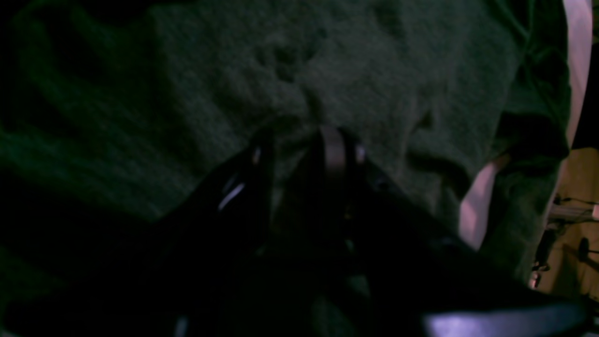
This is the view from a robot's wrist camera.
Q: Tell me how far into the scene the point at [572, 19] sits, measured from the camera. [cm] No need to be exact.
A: Approximately 24 cm.
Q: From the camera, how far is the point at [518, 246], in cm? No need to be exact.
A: Approximately 17 cm.
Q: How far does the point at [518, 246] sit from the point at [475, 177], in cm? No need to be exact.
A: Approximately 7 cm.
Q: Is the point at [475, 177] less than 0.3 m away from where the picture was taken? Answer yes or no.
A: Yes.
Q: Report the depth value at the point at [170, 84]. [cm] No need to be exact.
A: Approximately 9 cm.
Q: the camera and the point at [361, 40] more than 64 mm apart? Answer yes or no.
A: Yes.
